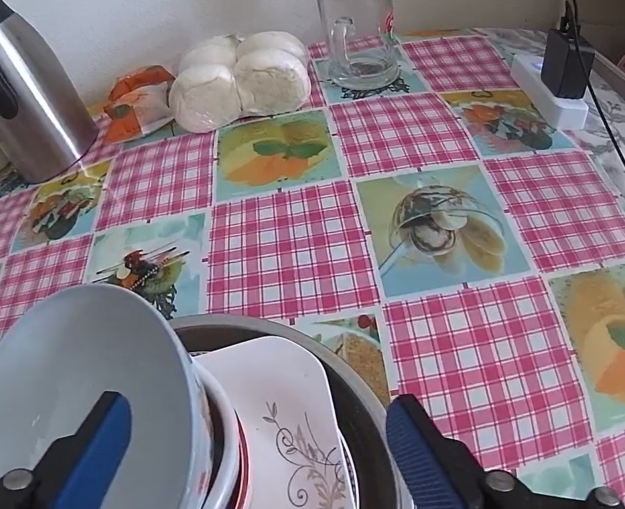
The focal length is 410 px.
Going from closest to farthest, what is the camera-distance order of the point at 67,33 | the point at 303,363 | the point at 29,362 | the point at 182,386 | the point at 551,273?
the point at 182,386, the point at 29,362, the point at 303,363, the point at 551,273, the point at 67,33

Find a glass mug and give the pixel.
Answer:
(357, 32)

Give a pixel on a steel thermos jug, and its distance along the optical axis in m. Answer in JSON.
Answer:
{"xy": [15, 84], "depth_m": 0.343}

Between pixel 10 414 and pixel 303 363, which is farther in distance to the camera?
pixel 303 363

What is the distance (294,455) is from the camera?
201 mm

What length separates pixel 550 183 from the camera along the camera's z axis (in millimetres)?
321

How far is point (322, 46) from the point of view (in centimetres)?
53.0

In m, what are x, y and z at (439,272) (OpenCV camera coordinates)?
(0.091, 0.012, 0.282)

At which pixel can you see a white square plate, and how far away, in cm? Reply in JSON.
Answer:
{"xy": [299, 482], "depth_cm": 19.3}

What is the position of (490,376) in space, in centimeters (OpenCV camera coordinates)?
(11.4, 7.3, 23.2)

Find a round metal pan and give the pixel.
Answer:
(393, 482)

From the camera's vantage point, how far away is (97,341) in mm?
138

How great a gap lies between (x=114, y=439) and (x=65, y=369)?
0.234 ft

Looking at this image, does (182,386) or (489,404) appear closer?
(182,386)

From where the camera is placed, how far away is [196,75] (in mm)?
376

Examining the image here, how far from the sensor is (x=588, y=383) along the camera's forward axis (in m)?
0.21

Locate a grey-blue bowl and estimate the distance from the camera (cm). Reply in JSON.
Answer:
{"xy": [75, 377], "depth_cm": 14.0}

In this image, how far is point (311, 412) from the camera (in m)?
0.20

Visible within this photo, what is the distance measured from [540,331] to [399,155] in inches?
7.67

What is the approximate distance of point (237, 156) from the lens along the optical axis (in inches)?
15.33

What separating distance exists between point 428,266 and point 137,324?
214 millimetres

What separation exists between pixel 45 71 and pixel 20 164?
5.09 inches
